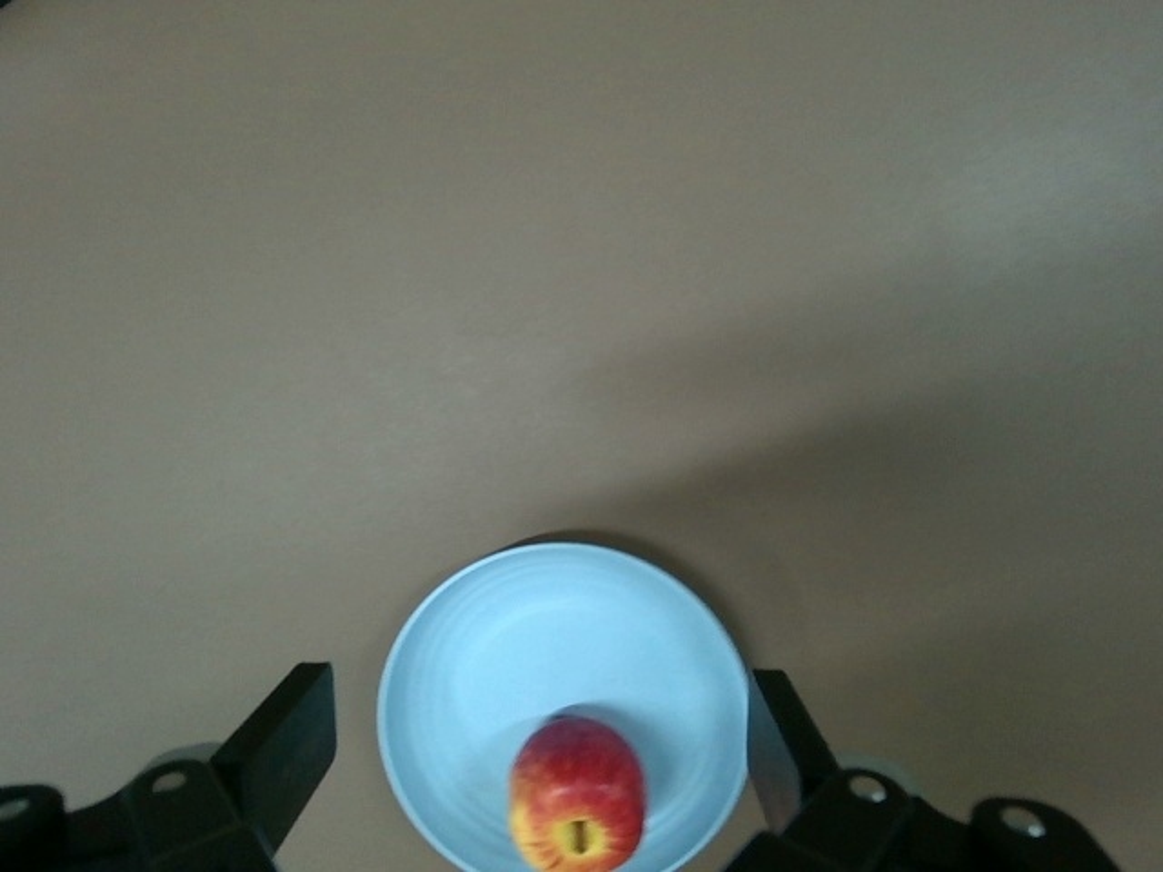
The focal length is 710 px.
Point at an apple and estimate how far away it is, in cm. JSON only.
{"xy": [578, 798], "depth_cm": 33.8}
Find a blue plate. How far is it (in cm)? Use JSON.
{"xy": [546, 636], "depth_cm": 38.9}
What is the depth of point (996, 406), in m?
0.370
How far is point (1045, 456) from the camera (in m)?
0.371
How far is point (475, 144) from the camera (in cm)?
37.6
